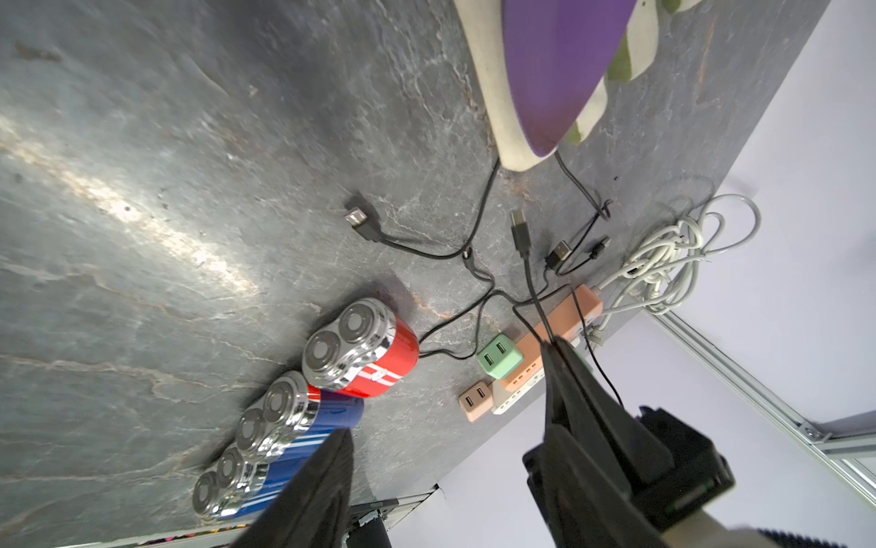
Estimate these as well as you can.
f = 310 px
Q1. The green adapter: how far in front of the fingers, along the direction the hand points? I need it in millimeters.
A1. approx. 197 millimeters

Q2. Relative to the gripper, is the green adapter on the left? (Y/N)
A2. N

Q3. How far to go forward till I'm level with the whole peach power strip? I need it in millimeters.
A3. approx. 233 millimeters

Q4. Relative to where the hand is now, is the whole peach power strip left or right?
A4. right

